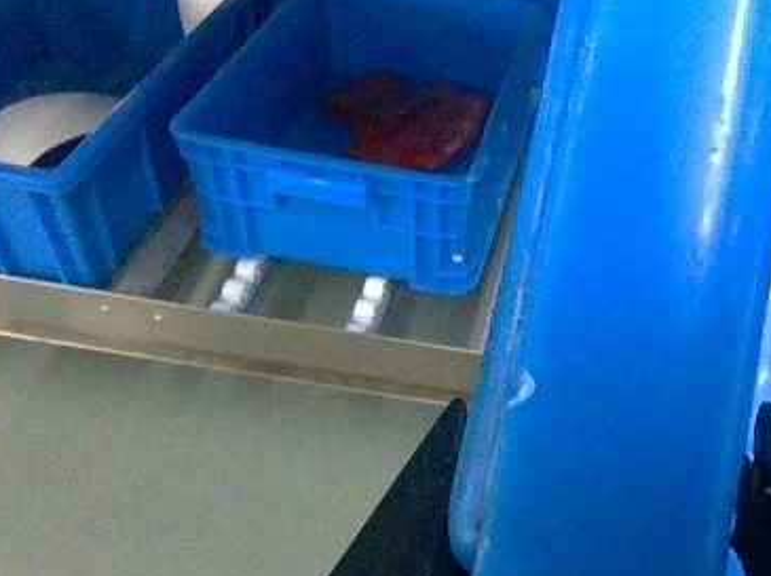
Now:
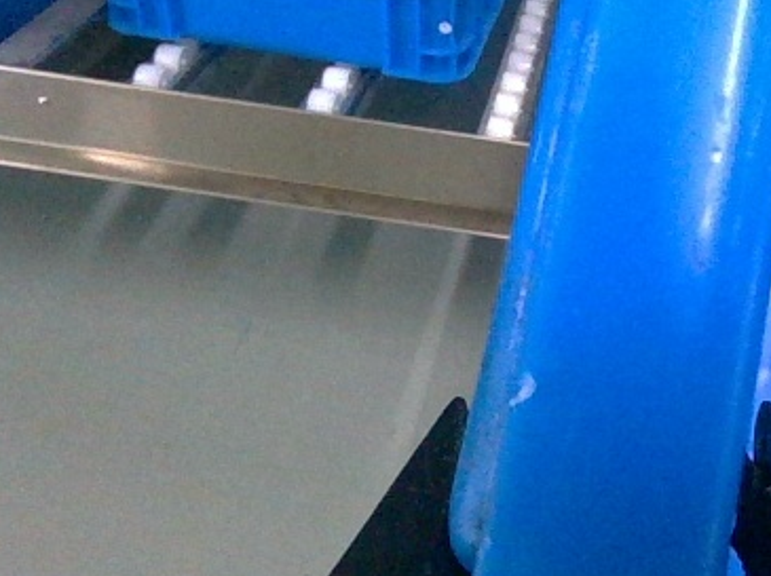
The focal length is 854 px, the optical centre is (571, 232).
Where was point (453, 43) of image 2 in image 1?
[463, 267]
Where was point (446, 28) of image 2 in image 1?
[458, 258]
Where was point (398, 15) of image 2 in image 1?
[422, 251]
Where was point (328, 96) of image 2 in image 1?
[369, 304]
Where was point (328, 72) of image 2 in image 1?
[368, 282]
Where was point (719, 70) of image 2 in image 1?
moved
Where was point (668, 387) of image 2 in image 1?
moved
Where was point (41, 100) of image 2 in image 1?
[157, 317]
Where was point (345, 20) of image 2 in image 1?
[382, 250]
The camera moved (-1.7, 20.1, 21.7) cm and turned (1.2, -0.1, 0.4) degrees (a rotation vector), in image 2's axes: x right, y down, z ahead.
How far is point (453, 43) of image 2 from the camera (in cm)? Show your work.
Same point in image 1: (463, 267)
Lens distortion: small
Without the rotation = (463, 267) rotated by (-1.2, 0.1, -0.4) degrees = (465, 286)
Shift in y = 286 - 43 = 243 px
Pixels from centre = 286 - 232 = 54 px
Depth = (focal length * move down - pixels from centre * move ahead) / shift = (854 * 20.1 - 54 * 21.7) / 243 = (17165.4 - 1171.8) / 243 = 15993.6 / 243 = 65.8 cm
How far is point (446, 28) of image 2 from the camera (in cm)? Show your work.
Same point in image 1: (458, 258)
Lens distortion: small
Without the rotation = (458, 258) rotated by (-1.2, 0.1, -0.4) degrees = (460, 277)
Shift in y = 277 - 28 = 249 px
Pixels from centre = 277 - 232 = 45 px
Depth = (focal length * move down - pixels from centre * move ahead) / shift = (854 * 20.1 - 45 * 21.7) / 249 = (17165.4 - 976.5) / 249 = 16188.9 / 249 = 65.0 cm
